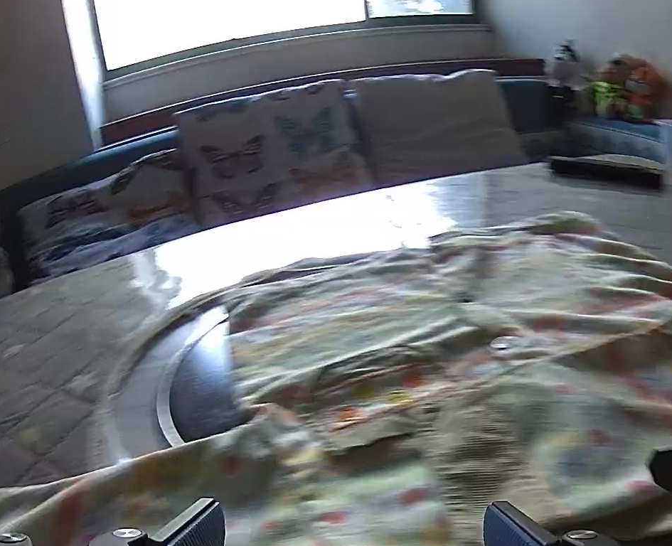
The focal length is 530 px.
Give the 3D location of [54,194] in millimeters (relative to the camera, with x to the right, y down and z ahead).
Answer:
(-1001, -324, 1695)

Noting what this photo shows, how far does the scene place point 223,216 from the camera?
174.9cm

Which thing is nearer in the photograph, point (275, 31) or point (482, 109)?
point (482, 109)

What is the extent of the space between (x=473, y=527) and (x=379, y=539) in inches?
1.37

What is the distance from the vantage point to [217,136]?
1.750m

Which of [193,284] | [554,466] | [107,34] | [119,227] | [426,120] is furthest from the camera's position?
[107,34]

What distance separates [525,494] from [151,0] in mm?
2842

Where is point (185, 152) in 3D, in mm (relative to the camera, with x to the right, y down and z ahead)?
(-516, -432, 1749)

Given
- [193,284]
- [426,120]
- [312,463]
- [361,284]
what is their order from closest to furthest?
[312,463] < [361,284] < [193,284] < [426,120]

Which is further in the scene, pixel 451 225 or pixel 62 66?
pixel 62 66

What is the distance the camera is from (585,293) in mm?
325

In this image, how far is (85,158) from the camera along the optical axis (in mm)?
1747

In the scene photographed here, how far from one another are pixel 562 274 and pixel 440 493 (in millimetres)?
222

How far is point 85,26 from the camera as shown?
2.039 meters

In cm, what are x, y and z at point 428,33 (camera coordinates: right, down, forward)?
(48.4, -134.4, 267.4)

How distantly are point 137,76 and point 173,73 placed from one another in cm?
17.7

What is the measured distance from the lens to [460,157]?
189.4 cm

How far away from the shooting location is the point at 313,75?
2423 millimetres

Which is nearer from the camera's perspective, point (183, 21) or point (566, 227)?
point (566, 227)

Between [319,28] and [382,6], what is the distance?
1.271 ft

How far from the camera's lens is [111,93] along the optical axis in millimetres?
2300

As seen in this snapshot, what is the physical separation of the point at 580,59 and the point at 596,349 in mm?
2377

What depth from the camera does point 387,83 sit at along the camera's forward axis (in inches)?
74.12
